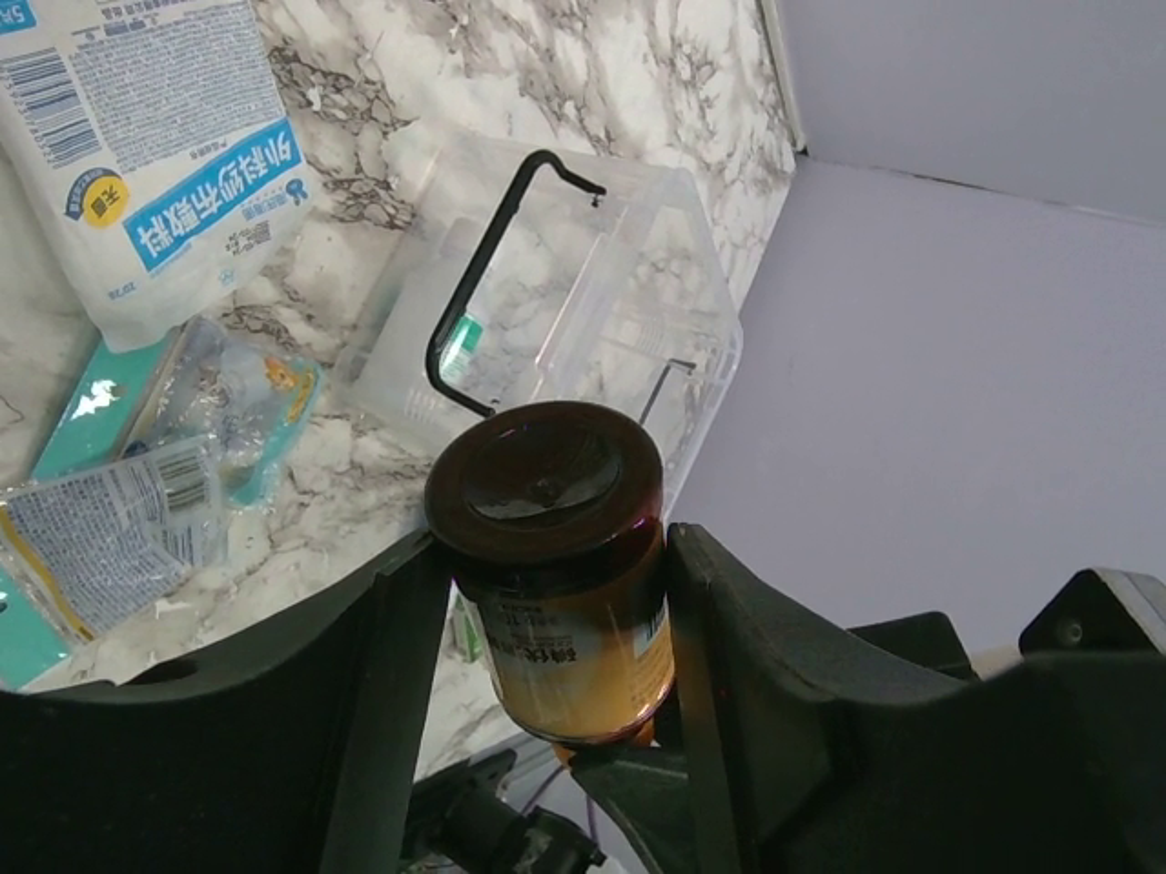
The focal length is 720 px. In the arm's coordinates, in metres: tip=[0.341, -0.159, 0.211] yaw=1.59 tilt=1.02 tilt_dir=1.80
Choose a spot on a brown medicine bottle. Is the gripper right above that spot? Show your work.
Brown medicine bottle: pixel (543, 499)
Where the gripper would land: (51, 302)
Error right in the image ≈ -0.010 m, after correcting for the viewing angle (in raw pixels, the point is right of the landing spot)
Error up in the image ≈ 0.020 m, after correcting for the viewing angle (in raw pixels, the point is below the landing spot)
Image right, in the arm's axes = (cos(yaw), sin(yaw)) = (cos(1.59), sin(1.59)) = (-0.019, 1.000)
Image up, in the arm's axes = (-sin(yaw), cos(yaw)) = (-1.000, -0.019)
Move = error right × image right + error up × image up = -0.010 × (-0.019, 1.000) + 0.020 × (-1.000, -0.019) = (-0.020, -0.010) m
Goal = tip + move = (0.341, -0.159) + (-0.020, -0.010) = (0.321, -0.169) m
Length of the move = √((-0.020)² + (-0.010)²) = 0.022 m
Lined up (within 0.02 m)? 0.022 ≥ 0.02, so no
